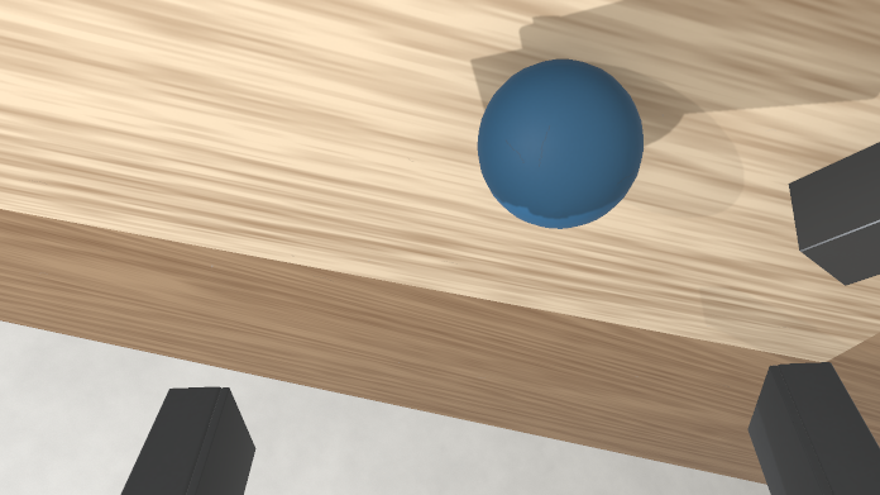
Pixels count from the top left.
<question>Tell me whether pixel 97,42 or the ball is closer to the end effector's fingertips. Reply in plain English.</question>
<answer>The ball is the nearer one.</answer>
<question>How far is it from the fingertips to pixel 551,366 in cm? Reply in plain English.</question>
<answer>Around 24.3 cm, I'd say.</answer>
